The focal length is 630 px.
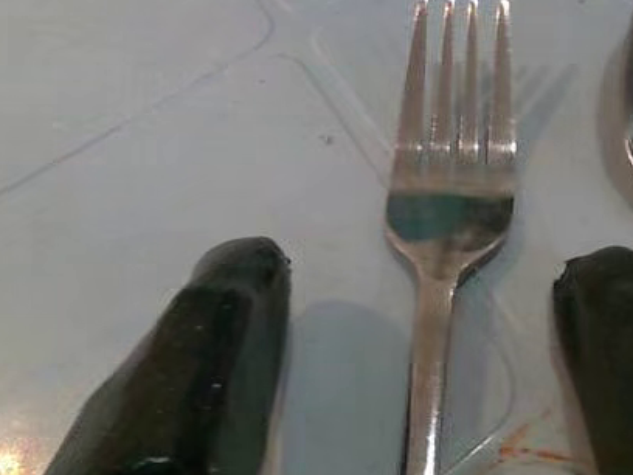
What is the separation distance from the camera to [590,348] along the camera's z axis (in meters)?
0.087

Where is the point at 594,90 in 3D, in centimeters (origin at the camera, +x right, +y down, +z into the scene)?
(5.6, -3.0, 12.2)

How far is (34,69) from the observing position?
15.3cm

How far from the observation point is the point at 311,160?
5.02 inches

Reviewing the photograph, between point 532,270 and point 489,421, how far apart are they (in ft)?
0.093

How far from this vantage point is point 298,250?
11.6 cm

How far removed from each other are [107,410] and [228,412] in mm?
12

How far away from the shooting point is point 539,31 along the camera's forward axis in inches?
5.19

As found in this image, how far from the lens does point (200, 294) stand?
0.261 ft

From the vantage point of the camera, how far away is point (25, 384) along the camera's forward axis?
112 mm

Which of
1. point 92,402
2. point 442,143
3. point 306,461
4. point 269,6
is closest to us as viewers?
point 92,402

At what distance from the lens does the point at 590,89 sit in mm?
123

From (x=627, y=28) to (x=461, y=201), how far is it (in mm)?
58

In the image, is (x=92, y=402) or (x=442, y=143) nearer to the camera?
(x=92, y=402)

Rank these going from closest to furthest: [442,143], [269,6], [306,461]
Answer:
[306,461] < [442,143] < [269,6]

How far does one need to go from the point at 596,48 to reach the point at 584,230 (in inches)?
1.67

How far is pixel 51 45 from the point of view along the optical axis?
0.512 feet

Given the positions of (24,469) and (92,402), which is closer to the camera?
(92,402)

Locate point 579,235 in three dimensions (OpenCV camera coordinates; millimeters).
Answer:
(47, 0, 110)

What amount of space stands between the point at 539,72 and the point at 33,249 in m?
0.108

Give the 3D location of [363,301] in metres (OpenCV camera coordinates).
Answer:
(0.008, 0.011, 0.108)

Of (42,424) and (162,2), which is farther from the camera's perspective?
(162,2)

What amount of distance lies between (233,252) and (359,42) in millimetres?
66
